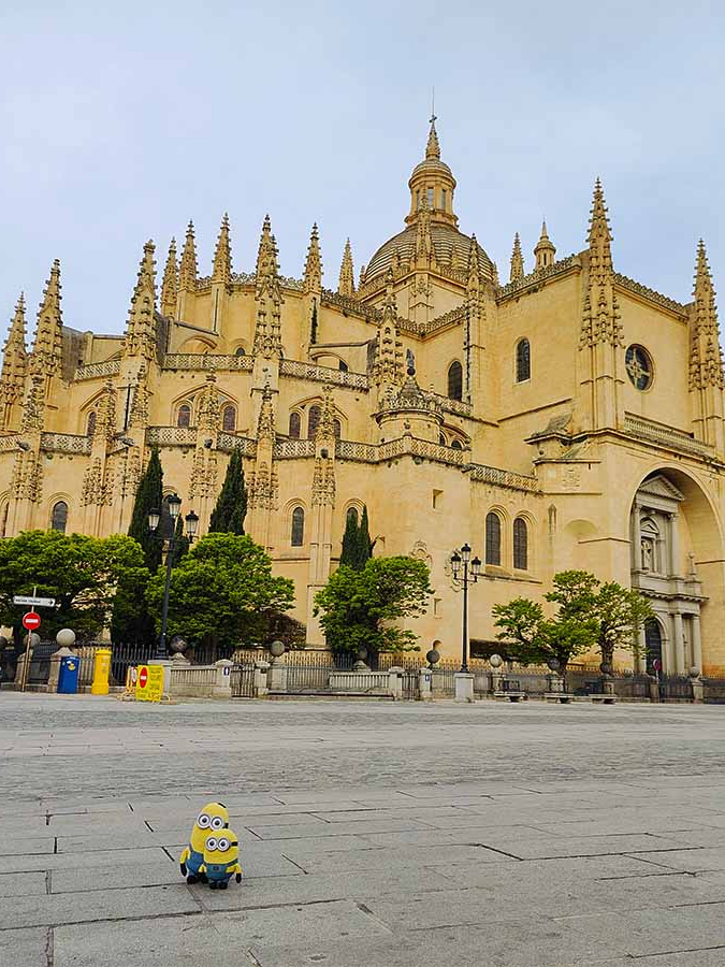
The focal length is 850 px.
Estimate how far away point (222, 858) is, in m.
3.436
